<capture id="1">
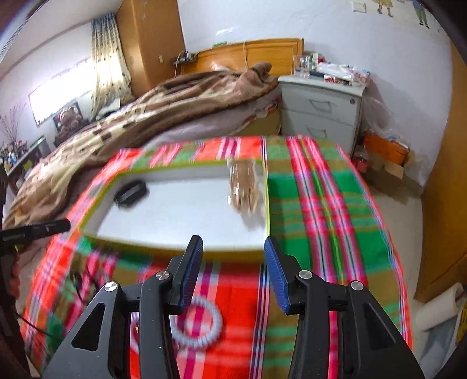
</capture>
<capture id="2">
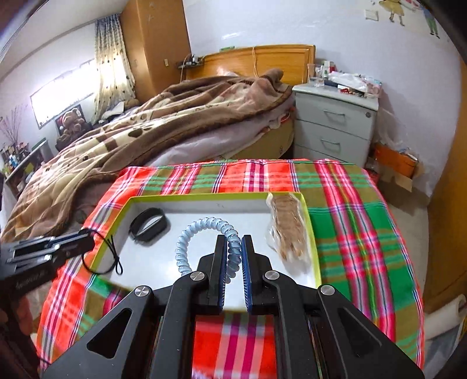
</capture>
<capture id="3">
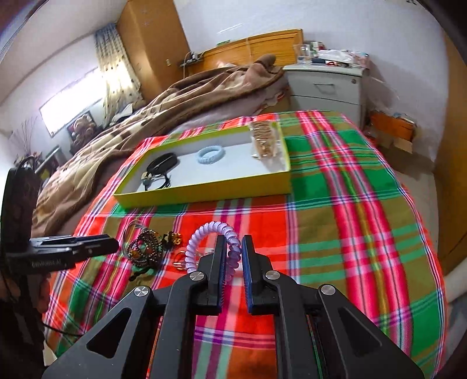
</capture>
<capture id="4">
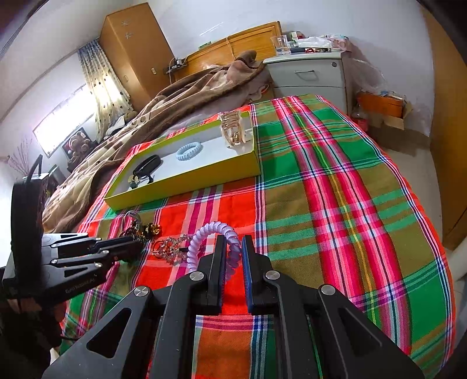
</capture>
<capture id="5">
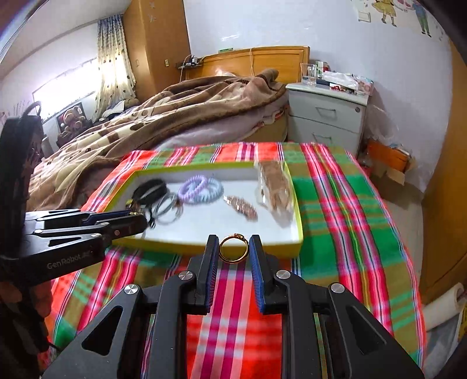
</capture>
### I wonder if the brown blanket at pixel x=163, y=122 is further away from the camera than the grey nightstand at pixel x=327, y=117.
No.

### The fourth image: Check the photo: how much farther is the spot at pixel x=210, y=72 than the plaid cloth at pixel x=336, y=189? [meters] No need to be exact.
0.91

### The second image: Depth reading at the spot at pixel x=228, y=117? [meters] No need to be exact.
0.59

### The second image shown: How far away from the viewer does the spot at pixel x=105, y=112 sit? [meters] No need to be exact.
1.75

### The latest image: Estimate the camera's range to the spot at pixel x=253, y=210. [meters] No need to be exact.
0.24

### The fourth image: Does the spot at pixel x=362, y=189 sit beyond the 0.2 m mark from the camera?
No.

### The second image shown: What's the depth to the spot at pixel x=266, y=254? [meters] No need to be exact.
0.21

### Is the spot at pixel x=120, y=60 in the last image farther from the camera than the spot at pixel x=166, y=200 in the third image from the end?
Yes.

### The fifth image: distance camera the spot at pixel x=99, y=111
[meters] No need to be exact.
1.68

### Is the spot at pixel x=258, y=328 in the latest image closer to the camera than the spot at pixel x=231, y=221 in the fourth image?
Yes.

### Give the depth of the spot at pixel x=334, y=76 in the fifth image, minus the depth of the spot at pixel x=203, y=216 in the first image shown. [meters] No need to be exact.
0.46

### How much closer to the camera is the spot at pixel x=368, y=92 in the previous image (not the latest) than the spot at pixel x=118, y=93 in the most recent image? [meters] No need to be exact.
1.19

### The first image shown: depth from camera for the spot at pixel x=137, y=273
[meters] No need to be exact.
0.18

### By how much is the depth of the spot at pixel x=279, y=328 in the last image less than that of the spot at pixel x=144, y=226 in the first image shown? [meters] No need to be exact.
0.10

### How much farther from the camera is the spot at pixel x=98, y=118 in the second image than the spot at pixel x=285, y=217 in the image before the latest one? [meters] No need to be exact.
1.51

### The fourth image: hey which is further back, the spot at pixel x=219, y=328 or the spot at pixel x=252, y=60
spot at pixel x=252, y=60

